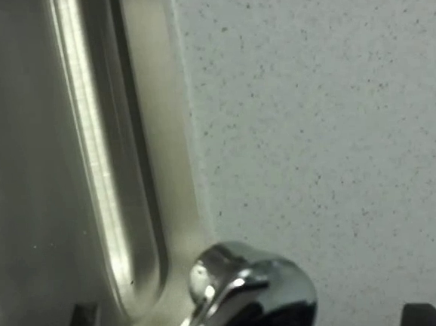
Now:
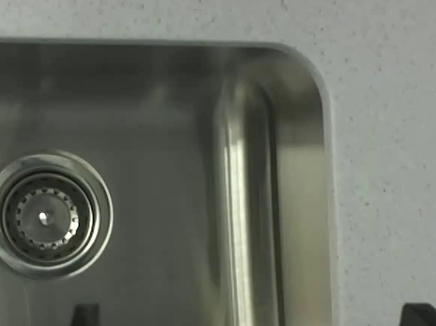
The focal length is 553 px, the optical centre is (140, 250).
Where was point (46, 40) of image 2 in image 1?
out of view
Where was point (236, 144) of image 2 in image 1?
out of view
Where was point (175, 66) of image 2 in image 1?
out of view
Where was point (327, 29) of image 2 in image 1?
out of view
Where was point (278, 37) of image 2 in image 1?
out of view
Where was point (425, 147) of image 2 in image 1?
out of view
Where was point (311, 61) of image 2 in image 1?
out of view
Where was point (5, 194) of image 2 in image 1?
out of view
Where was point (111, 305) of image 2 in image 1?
out of view
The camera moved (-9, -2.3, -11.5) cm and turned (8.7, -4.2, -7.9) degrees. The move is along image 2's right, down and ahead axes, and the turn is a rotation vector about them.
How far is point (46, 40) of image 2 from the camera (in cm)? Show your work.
In image 1: out of view, so can't triangulate
Depth ≈ 34.8 cm
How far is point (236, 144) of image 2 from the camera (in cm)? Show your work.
In image 1: out of view, so can't triangulate
Depth ≈ 51.3 cm
